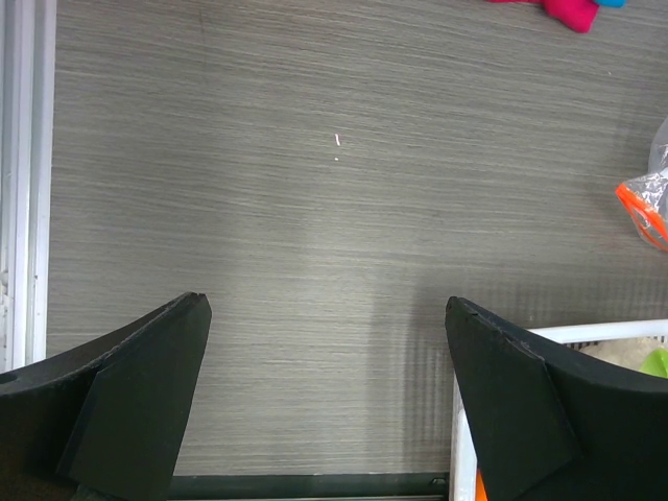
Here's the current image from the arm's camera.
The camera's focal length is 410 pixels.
**Question:** pixel (68, 398) further from lens than pixel (323, 394)
**Answer:** No.

**Question:** What's the distance between pixel (68, 398) and pixel (452, 218)?
**Answer:** Roughly 37.9 cm.

**Question:** Roughly how far is pixel (339, 184) from pixel (258, 380) in the actual scene?
**Answer:** ~20.2 cm

**Question:** Calculate the distance from pixel (410, 419) to pixel (323, 394).
**Answer:** Close to 9.8 cm.

**Question:** Compute the depth of pixel (258, 380) in camera coordinates.
**Answer:** Approximately 39.2 cm.

